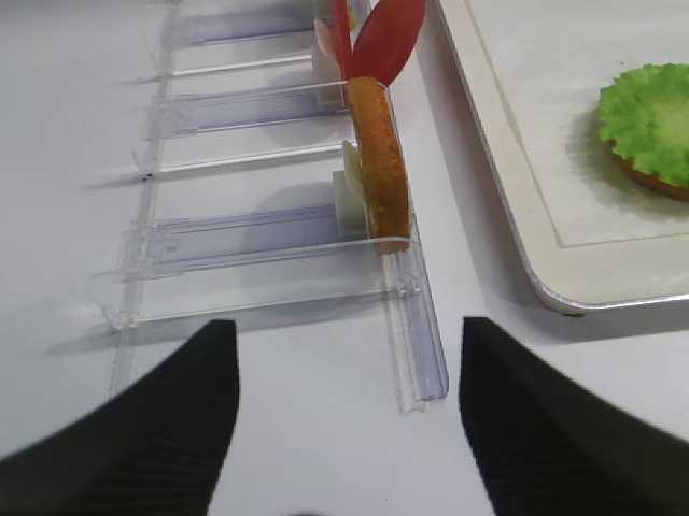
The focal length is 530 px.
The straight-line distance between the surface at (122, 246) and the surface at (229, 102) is 145 millimetres.
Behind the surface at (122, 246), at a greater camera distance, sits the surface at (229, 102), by 73 millimetres.
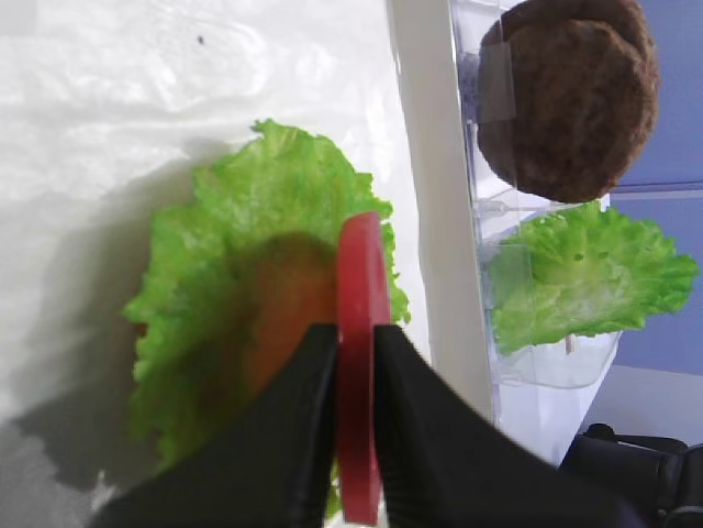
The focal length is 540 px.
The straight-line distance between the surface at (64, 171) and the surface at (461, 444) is 109 millimetres.
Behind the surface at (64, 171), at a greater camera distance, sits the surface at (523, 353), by 206 millimetres.
